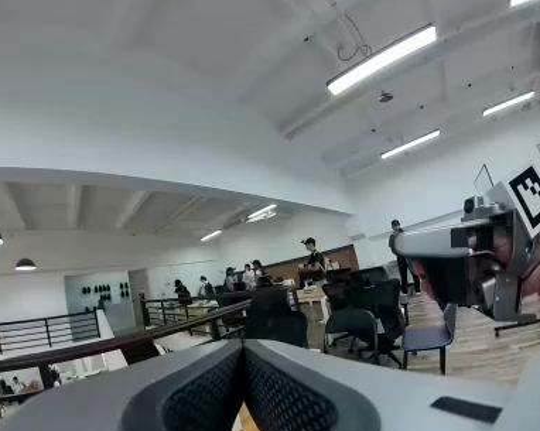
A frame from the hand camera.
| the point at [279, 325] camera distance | 1.2 m |
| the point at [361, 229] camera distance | 5.2 m |
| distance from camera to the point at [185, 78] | 2.2 m |
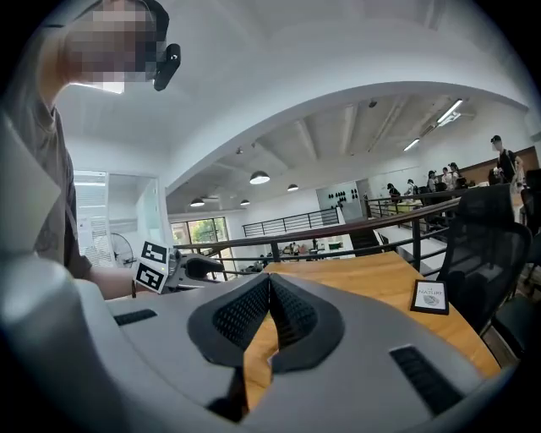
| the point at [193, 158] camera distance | 1.6 m |
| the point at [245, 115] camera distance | 1.2 m |
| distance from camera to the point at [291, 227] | 6.7 m |
